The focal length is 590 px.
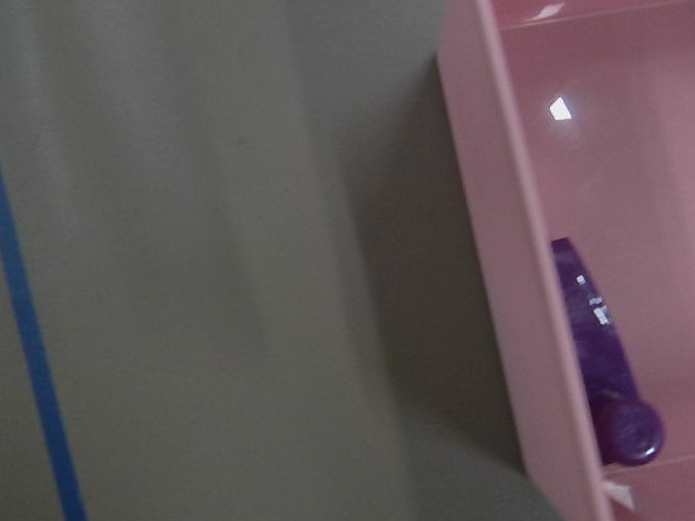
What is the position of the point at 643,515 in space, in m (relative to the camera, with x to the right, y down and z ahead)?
(0.138, 0.119, 0.270)

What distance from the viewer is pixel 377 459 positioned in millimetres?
275

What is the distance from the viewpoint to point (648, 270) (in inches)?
11.18

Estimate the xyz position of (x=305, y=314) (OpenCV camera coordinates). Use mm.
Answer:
(-20, 26, 280)

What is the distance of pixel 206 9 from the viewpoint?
0.954 ft

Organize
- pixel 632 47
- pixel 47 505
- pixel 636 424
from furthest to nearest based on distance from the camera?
1. pixel 632 47
2. pixel 47 505
3. pixel 636 424

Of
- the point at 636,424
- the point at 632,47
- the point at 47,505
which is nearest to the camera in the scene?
the point at 636,424

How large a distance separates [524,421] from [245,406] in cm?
12.8

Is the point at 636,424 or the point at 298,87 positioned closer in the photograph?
the point at 636,424

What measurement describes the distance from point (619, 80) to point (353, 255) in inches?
6.17

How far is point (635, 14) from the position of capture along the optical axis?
29.4 centimetres

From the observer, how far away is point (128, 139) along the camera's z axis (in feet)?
0.94

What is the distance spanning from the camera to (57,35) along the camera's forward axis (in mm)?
288

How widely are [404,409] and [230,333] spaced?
0.296 feet

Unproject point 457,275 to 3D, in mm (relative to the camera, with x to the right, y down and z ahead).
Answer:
(53, 7, 281)

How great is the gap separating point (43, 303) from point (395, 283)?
0.17 metres

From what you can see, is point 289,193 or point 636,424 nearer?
point 636,424

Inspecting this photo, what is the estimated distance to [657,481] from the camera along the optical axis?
27.3cm

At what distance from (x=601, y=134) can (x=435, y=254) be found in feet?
0.33

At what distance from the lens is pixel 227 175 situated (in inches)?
11.21

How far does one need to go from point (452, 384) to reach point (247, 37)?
195 millimetres

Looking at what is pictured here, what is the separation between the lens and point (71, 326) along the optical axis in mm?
277
